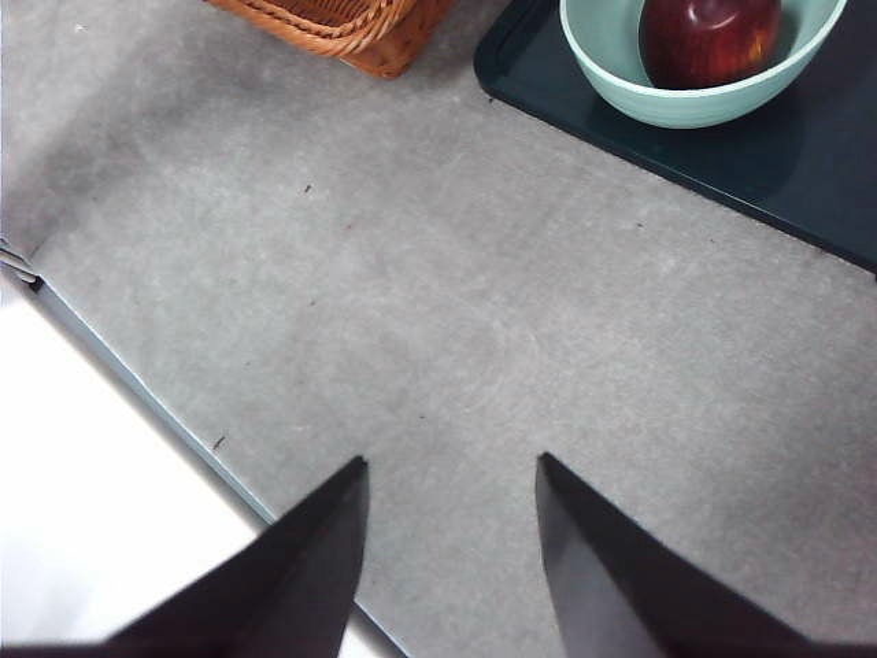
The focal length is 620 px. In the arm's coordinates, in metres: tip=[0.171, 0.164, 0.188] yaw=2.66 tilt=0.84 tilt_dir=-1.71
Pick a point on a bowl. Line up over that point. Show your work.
Bowl: pixel (600, 28)
Spot straight below the gripper: (581, 541)
Error right in the image ≈ 0.034 m
Error up in the image ≈ 0.240 m
Image right, in the arm's axes = (cos(yaw), sin(yaw)) = (cos(2.66), sin(2.66)) = (-0.886, 0.463)
Image up, in the arm's axes = (-sin(yaw), cos(yaw)) = (-0.463, -0.886)
Move = error right × image right + error up × image up = 0.034 × (-0.886, 0.463) + 0.240 × (-0.463, -0.886) = (-0.141, -0.197) m
New position = tip + move = (0.171, 0.164) + (-0.141, -0.197) = (0.030, -0.033) m
Distance to move = √((-0.141)² + (-0.197)²) = 0.242 m
Lined up already (within 0.02 m)? 0.242 ≥ 0.02, so no
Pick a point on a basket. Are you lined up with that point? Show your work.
Basket: pixel (378, 34)
Spot straight below the gripper: (581, 541)
Error right in the image ≈ -0.075 m
Error up in the image ≈ 0.244 m
Image right, in the arm's axes = (cos(yaw), sin(yaw)) = (cos(2.66), sin(2.66)) = (-0.886, 0.463)
Image up, in the arm's axes = (-sin(yaw), cos(yaw)) = (-0.463, -0.886)
Move = error right × image right + error up × image up = -0.075 × (-0.886, 0.463) + 0.244 × (-0.463, -0.886) = (-0.047, -0.251) m
New position = tip + move = (0.171, 0.164) + (-0.047, -0.251) = (0.124, -0.087) m
Distance to move = √((-0.047)² + (-0.251)²) = 0.255 m
Lined up (within 0.02 m)? 0.255 ≥ 0.02, so no
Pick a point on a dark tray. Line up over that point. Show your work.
Dark tray: pixel (792, 163)
Spot straight below the gripper: (581, 541)
Error right in the image ≈ 0.110 m
Error up in the image ≈ 0.165 m
Image right, in the arm's axes = (cos(yaw), sin(yaw)) = (cos(2.66), sin(2.66)) = (-0.886, 0.463)
Image up, in the arm's axes = (-sin(yaw), cos(yaw)) = (-0.463, -0.886)
Move = error right × image right + error up × image up = 0.110 × (-0.886, 0.463) + 0.165 × (-0.463, -0.886) = (-0.174, -0.095) m
New position = tip + move = (0.171, 0.164) + (-0.174, -0.095) = (-0.003, 0.069) m
Distance to move = √((-0.174)² + (-0.095)²) = 0.198 m
Lined up already (within 0.02 m)? 0.198 ≥ 0.02, so no
